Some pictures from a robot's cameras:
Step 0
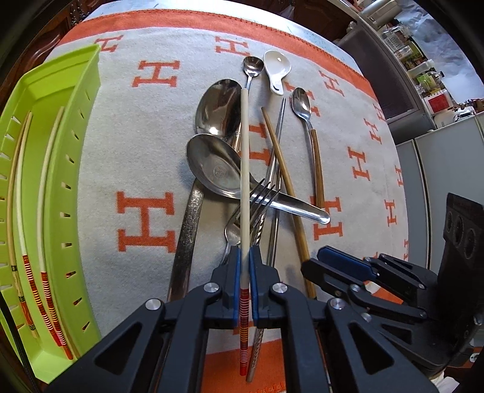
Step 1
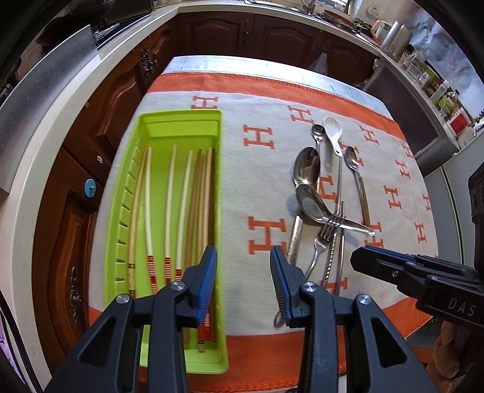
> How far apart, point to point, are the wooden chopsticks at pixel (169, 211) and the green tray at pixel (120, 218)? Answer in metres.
0.060m
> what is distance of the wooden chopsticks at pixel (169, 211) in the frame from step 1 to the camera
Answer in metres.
0.209m
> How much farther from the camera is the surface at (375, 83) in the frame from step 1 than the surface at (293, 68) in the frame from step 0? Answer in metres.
0.475m
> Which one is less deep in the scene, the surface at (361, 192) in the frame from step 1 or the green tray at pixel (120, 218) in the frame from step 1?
The green tray at pixel (120, 218) in the frame from step 1
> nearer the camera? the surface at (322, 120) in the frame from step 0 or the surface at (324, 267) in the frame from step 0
The surface at (324, 267) in the frame from step 0
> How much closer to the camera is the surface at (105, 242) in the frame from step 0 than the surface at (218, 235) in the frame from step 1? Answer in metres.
0.054m
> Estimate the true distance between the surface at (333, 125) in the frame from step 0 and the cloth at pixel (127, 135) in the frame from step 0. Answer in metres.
0.241m
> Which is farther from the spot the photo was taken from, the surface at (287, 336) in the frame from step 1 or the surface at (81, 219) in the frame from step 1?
The surface at (81, 219) in the frame from step 1
